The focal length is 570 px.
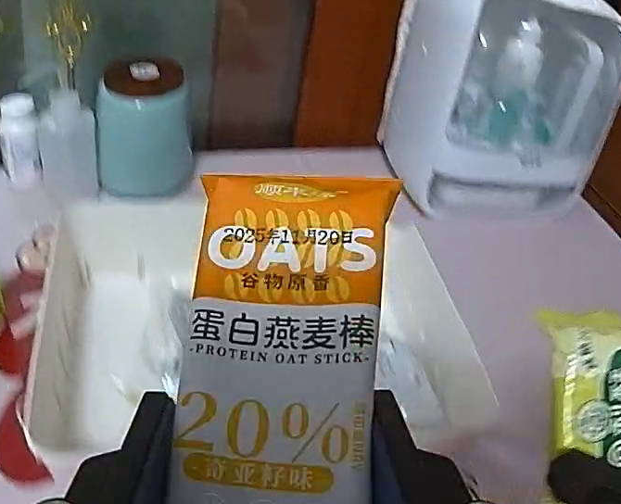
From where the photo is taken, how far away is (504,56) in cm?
59.2

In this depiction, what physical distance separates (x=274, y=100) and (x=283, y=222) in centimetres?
65.0

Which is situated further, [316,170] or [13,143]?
[316,170]

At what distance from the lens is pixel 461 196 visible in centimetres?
67.0

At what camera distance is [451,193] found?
0.665 metres

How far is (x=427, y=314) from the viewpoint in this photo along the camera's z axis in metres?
0.482

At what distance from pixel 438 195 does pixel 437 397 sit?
11.76 inches

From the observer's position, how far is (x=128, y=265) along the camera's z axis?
515 millimetres

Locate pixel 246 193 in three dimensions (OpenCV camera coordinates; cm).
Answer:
(-1.6, -1.4, 13.8)

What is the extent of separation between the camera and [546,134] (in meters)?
0.641

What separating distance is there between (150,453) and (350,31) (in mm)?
681

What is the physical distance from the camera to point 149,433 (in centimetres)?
9.9

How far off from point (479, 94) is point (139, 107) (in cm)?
36.4

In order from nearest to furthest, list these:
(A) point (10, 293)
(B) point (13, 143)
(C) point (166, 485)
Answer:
(C) point (166, 485) → (A) point (10, 293) → (B) point (13, 143)

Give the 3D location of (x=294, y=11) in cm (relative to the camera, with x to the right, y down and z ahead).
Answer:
(-1.6, -30.1, 67.1)

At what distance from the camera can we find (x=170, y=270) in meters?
0.529

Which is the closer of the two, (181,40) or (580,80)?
(580,80)

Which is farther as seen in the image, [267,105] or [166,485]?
[267,105]

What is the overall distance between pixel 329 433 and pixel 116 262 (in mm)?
445

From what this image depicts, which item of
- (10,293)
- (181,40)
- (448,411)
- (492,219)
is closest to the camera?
(448,411)

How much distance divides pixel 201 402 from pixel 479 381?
33.1cm

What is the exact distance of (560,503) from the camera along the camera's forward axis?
16.0 cm

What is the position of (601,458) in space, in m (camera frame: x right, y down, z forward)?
(0.093, 0.063, 0.154)
